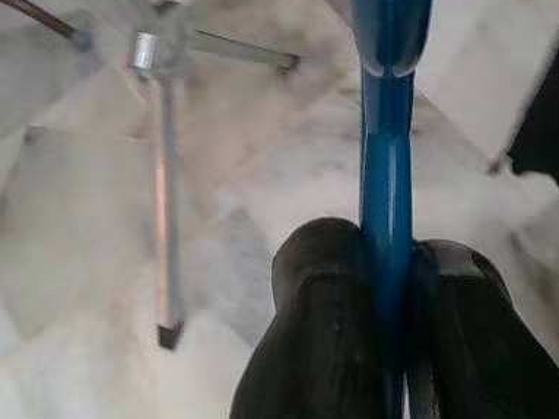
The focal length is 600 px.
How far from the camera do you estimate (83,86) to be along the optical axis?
100.0 centimetres

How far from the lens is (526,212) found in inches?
31.37

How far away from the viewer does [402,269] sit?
0.088 metres

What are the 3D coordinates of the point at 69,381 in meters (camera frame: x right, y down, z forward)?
(-0.271, 0.223, 0.805)

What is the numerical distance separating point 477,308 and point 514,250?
2.517ft

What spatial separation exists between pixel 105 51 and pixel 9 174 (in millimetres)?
256

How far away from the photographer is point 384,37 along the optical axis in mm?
77

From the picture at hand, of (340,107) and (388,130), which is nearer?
(388,130)

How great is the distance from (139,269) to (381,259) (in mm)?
797

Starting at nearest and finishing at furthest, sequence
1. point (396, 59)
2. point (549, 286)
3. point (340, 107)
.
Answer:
point (396, 59), point (549, 286), point (340, 107)

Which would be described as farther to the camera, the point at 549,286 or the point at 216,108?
the point at 216,108

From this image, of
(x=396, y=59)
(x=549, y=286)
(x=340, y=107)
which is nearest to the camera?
(x=396, y=59)

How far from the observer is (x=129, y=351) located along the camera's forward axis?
0.809 meters

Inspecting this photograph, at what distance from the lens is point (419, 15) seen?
0.075 meters

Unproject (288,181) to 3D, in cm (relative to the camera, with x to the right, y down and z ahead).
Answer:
(1.4, -4.0, 87.4)

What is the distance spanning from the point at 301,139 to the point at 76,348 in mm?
425

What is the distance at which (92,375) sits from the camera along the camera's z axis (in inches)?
31.61

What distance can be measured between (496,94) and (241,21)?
442mm

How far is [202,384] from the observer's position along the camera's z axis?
2.536ft

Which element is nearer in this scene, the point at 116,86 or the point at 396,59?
the point at 396,59

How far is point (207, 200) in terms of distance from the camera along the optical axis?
0.882 metres

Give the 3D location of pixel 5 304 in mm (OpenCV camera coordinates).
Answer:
(-379, 131, 865)

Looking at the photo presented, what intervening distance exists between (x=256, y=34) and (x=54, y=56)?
344 mm
